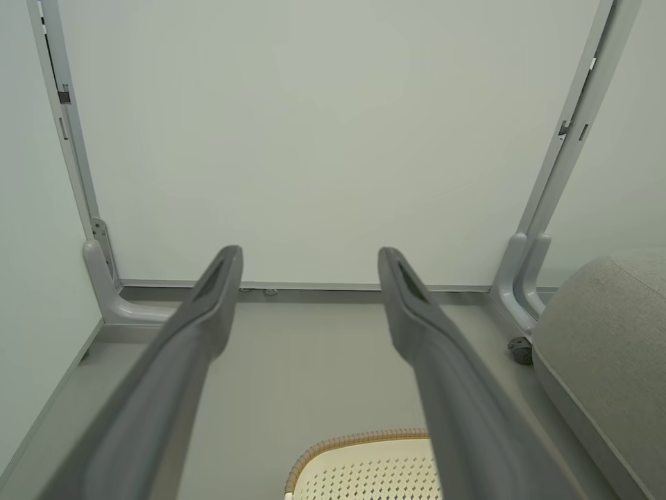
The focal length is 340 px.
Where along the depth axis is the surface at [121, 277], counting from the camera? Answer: 75.9 cm.
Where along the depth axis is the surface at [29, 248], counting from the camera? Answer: 42.9 cm.
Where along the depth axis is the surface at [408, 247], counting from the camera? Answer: 83.0 cm.
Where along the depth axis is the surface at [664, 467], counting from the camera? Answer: 45.1 cm.
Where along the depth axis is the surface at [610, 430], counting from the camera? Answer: 53.0 cm.
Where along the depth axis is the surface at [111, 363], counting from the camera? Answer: 66.1 cm.
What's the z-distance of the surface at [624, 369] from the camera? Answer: 51.5 cm.
